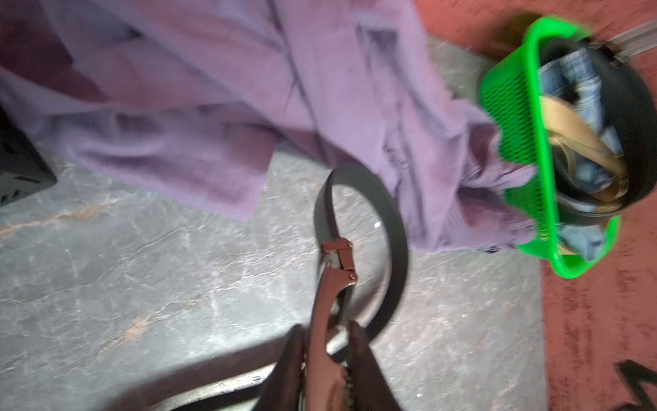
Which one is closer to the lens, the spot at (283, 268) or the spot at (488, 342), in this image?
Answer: Of the spot at (283, 268) and the spot at (488, 342), the camera is closer to the spot at (283, 268).
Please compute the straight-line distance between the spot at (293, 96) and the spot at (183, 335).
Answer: Going straight from the spot at (293, 96) to the spot at (183, 335) covers 232 mm.
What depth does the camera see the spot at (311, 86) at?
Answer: The depth of the spot at (311, 86) is 215 mm.
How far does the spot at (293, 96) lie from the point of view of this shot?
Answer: From the viewpoint of this photo, the spot at (293, 96) is 219 mm away.
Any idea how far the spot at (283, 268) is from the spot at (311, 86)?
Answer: Between the spot at (283, 268) and the spot at (311, 86), the distance is 178 mm.
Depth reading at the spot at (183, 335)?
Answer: The distance between the lens and the spot at (183, 335) is 212 mm.
